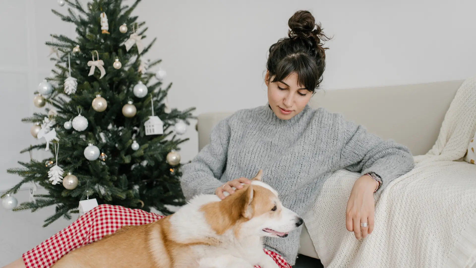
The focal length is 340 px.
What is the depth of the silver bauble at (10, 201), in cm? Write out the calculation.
Endpoints: (2, 201), (17, 201)
Physical size ≈ 9.5 cm
Size in the image = 17 - 2 = 15 px
Depth = focal length × physical size / size in the image = 340 × 9.5 / 15 = 215.3 cm
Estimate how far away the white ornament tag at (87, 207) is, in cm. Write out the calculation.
Endpoints: (78, 210), (96, 199)
Physical size ≈ 11.1 cm
Size in the image = √((96 - 78)² + (210 - 199)²) = 21 px
Depth = focal length × physical size / size in the image = 340 × 11.1 / 21 = 179.7 cm
